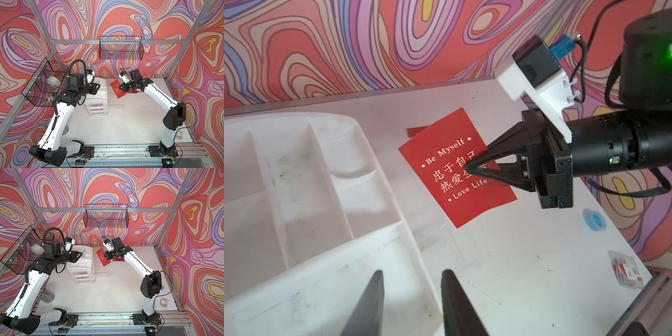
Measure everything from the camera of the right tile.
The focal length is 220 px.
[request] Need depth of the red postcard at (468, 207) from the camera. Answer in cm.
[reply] 32.1
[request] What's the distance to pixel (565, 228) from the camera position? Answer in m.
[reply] 0.651
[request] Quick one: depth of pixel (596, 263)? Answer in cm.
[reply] 64.0
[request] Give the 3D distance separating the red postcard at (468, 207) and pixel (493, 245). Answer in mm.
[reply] 252
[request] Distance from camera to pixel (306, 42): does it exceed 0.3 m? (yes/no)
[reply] Yes
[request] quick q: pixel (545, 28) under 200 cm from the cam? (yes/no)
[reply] Yes
